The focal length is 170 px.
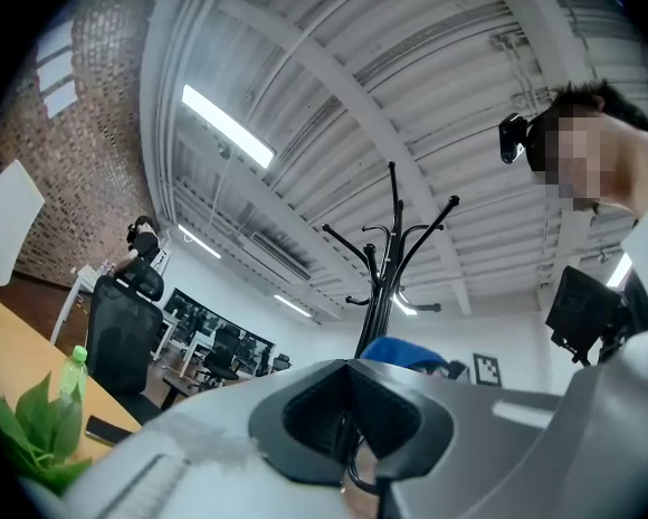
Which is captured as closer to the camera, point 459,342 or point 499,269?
point 499,269

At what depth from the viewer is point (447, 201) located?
5.082 feet

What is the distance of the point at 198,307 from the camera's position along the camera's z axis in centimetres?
402.0

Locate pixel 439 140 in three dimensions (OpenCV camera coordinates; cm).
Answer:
(101.3, -112.6, 117.4)

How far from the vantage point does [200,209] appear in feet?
10.066

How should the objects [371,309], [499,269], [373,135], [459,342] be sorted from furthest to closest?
1. [459,342]
2. [499,269]
3. [373,135]
4. [371,309]

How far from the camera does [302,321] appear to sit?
507.8 cm

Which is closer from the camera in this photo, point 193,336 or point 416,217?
point 416,217

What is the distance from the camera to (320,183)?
2071 millimetres

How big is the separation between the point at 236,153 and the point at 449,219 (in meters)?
2.934

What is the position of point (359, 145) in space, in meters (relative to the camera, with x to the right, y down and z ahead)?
(0.331, -1.169, 1.545)

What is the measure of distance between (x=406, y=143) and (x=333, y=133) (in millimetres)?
726

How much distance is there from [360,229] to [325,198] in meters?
0.661

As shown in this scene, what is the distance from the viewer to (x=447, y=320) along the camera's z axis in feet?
8.654

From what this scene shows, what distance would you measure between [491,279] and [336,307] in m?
3.847

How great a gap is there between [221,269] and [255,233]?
2292 millimetres

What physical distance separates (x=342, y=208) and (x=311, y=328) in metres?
4.250

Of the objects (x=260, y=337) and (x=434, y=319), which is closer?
(x=434, y=319)

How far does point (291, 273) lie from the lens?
138.45 inches

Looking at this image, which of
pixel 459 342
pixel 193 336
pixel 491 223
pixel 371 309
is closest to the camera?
pixel 371 309

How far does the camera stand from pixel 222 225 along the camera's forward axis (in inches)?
122.20

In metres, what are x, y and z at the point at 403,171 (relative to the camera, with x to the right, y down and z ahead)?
(0.696, -0.808, 1.341)

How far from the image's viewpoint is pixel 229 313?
14.043 ft
